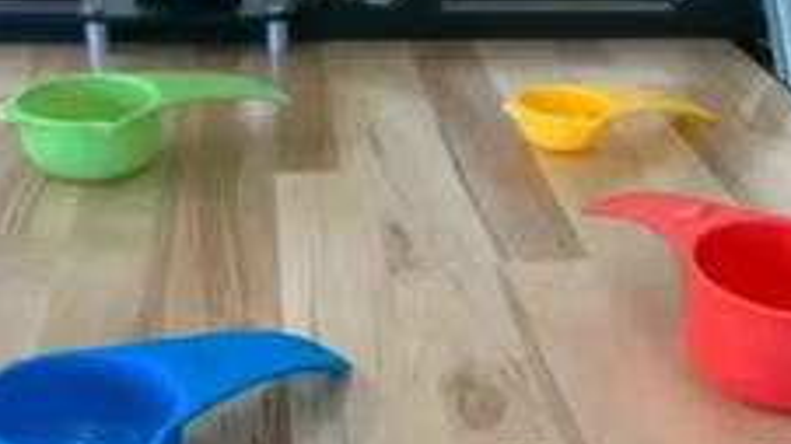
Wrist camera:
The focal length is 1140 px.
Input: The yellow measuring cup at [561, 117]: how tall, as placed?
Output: about 22 mm
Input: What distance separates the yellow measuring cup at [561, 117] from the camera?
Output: about 610 mm
